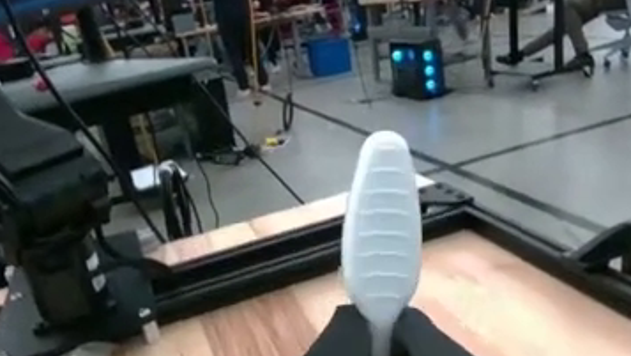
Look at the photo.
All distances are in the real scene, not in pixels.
From pixel [578, 39] to pixel [205, 117] it is 301 cm.
Along the camera's viewing axis, pixel [578, 39] is 466 cm out.
In this photo, of pixel [490, 69] and pixel [387, 124], the more distant one is pixel [490, 69].
Pixel [495, 18] appears at a camera distance of 547 cm.
Seen from the camera, pixel [580, 78] lies at a depth of 474 cm.
